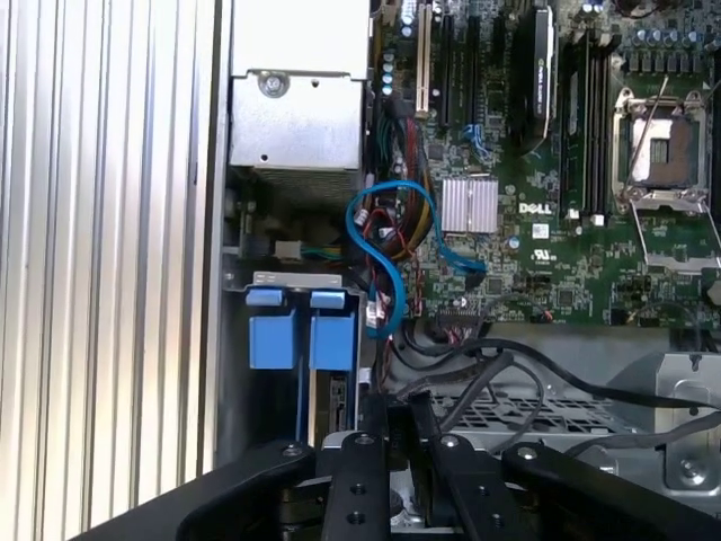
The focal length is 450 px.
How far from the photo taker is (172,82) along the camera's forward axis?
1.241 ft

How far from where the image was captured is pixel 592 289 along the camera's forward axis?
0.362 meters

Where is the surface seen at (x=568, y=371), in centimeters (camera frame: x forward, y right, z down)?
(35.4, 16.7, 7.6)

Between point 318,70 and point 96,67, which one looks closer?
point 318,70

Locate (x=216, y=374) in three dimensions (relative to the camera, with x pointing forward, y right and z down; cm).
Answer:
(21.5, -6.9, 4.7)

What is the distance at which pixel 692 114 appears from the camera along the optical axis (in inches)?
14.13

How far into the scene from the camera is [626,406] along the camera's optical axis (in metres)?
0.300

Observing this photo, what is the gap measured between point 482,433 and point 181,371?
25.0cm

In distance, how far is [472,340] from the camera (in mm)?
353

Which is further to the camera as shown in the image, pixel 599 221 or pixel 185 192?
pixel 185 192

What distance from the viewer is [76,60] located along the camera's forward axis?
376mm

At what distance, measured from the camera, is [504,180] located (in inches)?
14.15

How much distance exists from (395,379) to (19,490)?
0.327 m

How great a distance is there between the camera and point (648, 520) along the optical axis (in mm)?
76

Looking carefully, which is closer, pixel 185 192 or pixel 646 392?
pixel 646 392

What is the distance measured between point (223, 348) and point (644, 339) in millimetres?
340

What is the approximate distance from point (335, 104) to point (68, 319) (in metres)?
0.305

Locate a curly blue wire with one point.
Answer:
(395,291)
